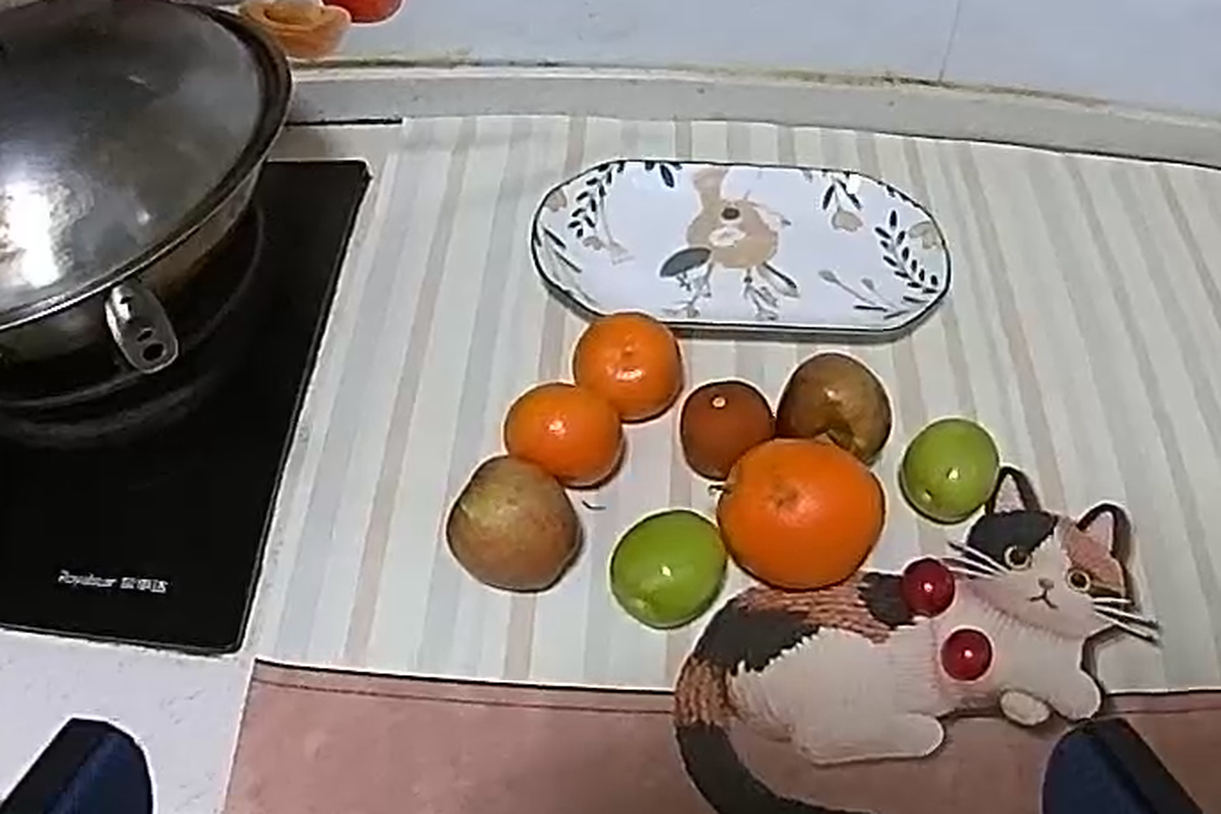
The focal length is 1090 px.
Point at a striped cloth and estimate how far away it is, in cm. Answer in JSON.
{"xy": [1133, 313], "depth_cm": 69.8}
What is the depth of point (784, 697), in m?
0.525
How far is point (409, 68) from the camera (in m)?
0.797
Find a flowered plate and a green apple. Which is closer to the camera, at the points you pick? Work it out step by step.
Flowered plate: pixel (727, 249), depth ≈ 72.0 cm
Green apple: pixel (669, 562), depth ≈ 53.0 cm
Comparison: 53.0 < 72.0
Closer: green apple
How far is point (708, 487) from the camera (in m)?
0.607
